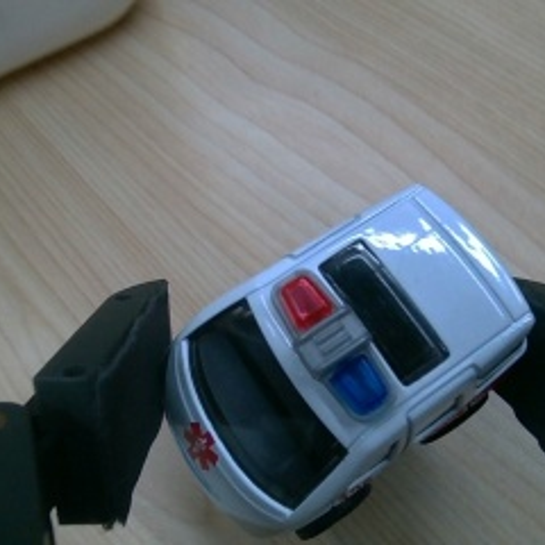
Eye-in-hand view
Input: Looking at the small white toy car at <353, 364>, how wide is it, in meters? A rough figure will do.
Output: About 0.04 m
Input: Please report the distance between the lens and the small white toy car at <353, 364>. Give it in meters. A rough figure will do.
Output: About 0.07 m
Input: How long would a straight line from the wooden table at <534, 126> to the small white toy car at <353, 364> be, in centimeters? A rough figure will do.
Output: About 14 cm
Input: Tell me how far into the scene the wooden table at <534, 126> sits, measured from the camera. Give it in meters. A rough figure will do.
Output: About 0.17 m
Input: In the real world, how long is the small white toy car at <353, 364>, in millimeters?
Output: About 61 mm
